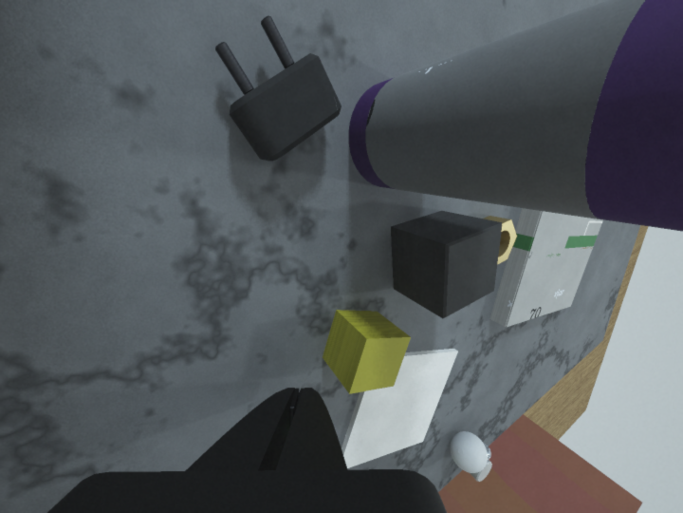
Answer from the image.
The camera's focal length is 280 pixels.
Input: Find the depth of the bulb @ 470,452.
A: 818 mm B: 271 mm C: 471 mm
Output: B
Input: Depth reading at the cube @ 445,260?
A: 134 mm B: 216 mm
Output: A
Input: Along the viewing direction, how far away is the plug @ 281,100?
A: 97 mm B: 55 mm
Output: A
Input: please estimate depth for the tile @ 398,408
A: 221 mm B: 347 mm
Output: A
